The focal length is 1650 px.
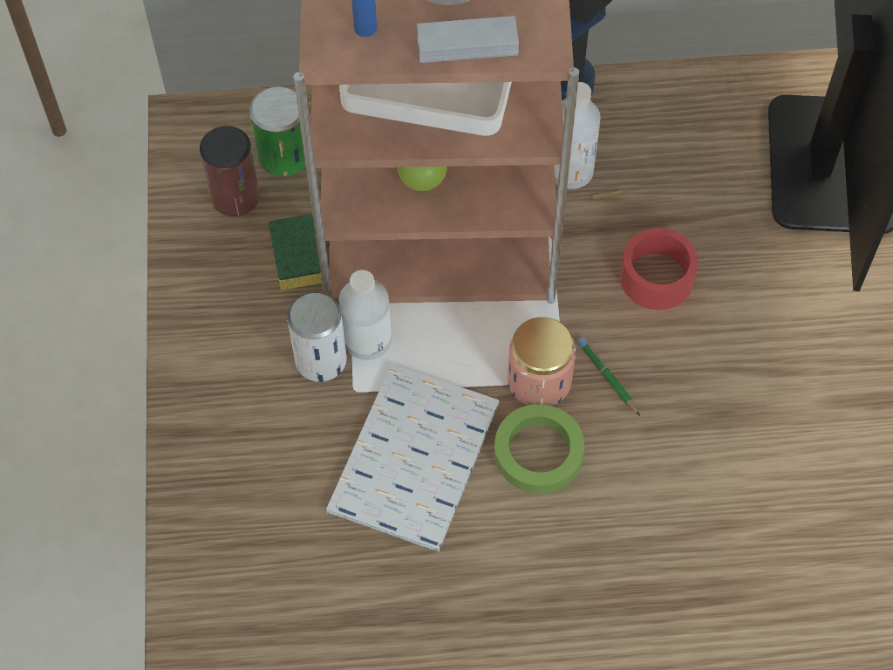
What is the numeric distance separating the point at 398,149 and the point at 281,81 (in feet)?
2.559

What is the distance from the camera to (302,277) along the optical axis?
7.047ft

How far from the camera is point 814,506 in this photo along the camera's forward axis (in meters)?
2.015

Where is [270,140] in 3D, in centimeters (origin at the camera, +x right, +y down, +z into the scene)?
(-23.2, -25.7, 218.0)

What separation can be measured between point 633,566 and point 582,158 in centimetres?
55.2

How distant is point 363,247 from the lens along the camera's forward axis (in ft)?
7.150

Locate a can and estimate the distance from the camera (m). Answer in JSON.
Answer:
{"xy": [229, 170], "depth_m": 2.125}

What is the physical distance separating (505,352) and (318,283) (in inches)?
10.42

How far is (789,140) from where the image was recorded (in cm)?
226.8

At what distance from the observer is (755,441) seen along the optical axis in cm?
205.7

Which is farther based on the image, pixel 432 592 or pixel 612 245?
pixel 612 245

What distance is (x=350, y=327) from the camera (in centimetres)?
205.1

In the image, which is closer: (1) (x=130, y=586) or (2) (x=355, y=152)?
(2) (x=355, y=152)

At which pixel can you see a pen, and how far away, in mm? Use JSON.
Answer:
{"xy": [607, 373], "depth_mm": 2093}

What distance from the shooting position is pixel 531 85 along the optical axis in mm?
1922

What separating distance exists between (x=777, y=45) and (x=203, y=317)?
106.8 cm

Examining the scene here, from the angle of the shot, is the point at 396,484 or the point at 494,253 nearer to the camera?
the point at 396,484

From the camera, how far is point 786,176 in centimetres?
223.8

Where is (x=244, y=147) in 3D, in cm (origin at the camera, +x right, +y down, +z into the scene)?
(-26.1, -24.2, 212.9)
